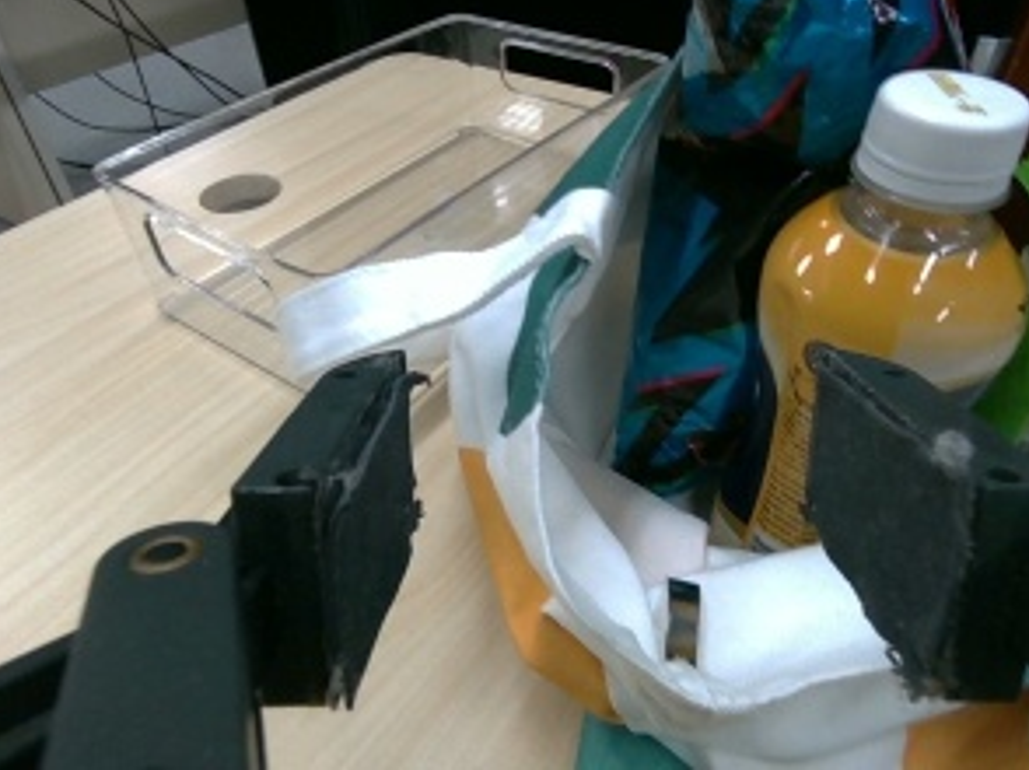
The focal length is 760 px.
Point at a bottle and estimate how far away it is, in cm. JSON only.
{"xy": [890, 281], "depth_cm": 16.4}
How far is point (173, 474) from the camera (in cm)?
29.8
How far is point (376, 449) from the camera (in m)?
0.079
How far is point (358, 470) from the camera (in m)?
0.074
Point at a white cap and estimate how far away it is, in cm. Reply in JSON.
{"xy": [946, 131], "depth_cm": 14.6}
